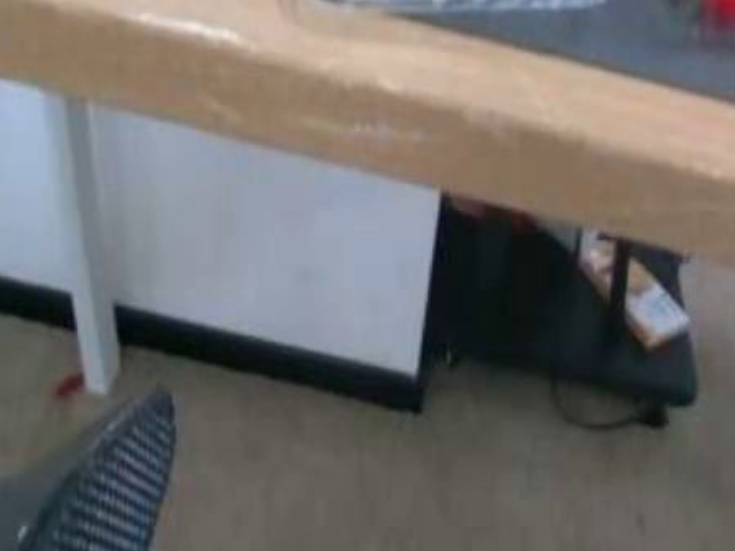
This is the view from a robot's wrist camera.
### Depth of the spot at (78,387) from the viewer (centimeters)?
around 112.6 cm

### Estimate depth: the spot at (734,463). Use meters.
around 1.163 m

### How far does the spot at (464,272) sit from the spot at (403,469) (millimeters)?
around 280 mm

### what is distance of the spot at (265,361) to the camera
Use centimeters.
around 115.3 cm

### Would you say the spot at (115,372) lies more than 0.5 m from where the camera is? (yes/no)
yes

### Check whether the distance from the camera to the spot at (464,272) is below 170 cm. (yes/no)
yes

